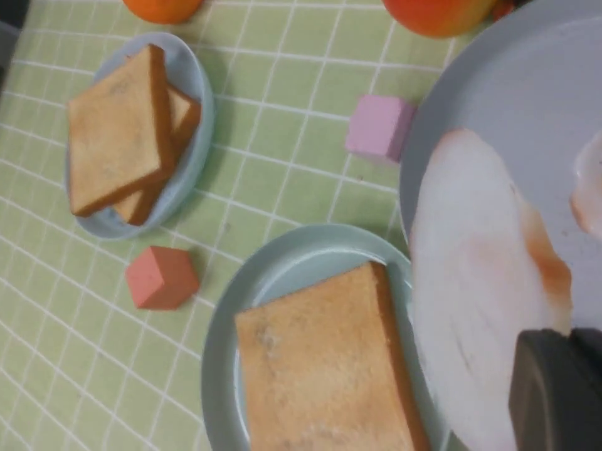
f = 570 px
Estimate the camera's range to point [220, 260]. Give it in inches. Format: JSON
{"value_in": 17.4}
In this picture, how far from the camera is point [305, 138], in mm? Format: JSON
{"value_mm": 415}
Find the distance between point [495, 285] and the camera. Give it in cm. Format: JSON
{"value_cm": 11.8}
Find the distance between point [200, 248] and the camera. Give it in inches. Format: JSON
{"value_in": 18.1}
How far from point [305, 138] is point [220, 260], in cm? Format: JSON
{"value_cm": 11.5}
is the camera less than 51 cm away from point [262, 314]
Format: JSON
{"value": true}
